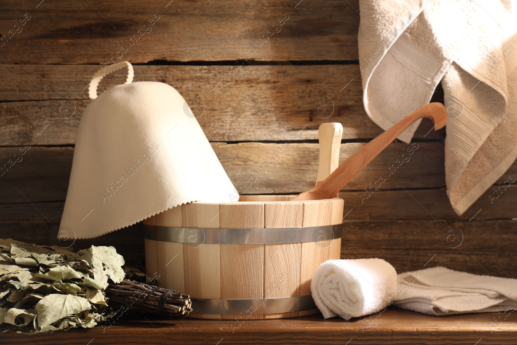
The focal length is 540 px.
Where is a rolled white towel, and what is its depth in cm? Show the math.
Pixel: (353, 286)
Endpoints: (311, 293), (395, 281)
Apparent size = sqrt((395 - 311)^2 + (293 - 281)^2) = 85 px
Real size: about 11.8 cm
Distance from the camera = focal length * real size / apparent size = 540 * 11.8 / 85 = 75.0 cm
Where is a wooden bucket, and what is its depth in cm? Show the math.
Pixel: (244, 254)
Endpoints: (145, 261), (339, 246)
Apparent size = sqrt((339 - 145)^2 + (261 - 246)^2) = 195 px
Real size: about 26.6 cm
Distance from the camera = focal length * real size / apparent size = 540 * 26.6 / 195 = 73.7 cm
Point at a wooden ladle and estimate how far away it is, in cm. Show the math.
Pixel: (371, 153)
Endpoints: (292, 200), (441, 104)
Apparent size = sqrt((441 - 292)^2 + (200 - 104)^2) = 177 px
Real size: about 26.4 cm
Distance from the camera = focal length * real size / apparent size = 540 * 26.4 / 177 = 80.5 cm
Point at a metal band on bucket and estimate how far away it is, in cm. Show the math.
Pixel: (243, 235)
Endpoints: (145, 235), (341, 235)
Apparent size = 341 - 145 = 196 px
Real size: about 26.6 cm
Distance from the camera = focal length * real size / apparent size = 540 * 26.6 / 196 = 73.3 cm
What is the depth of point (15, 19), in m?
0.950
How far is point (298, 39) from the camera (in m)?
0.979
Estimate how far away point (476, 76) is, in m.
0.879
